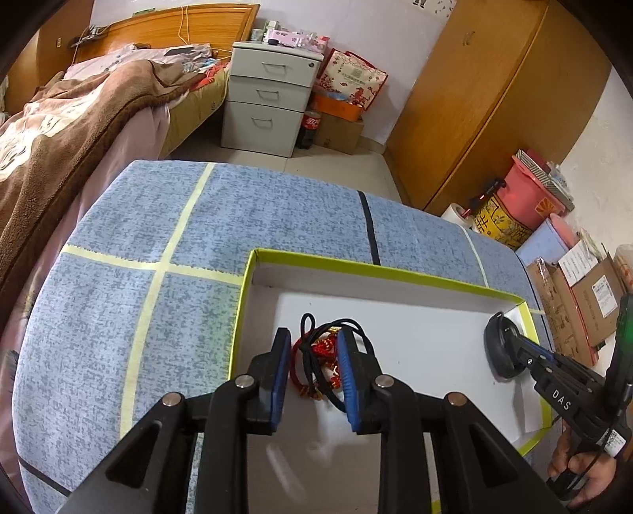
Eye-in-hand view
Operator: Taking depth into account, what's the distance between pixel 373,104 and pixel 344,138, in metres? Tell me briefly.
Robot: Just about 0.351 meters.
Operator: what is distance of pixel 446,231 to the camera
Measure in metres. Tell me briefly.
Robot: The camera is 0.255 meters from pixel 446,231.
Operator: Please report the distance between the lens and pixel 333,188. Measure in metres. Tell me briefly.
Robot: It's about 0.234 meters away.
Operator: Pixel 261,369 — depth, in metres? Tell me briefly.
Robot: Depth: 0.084 meters.
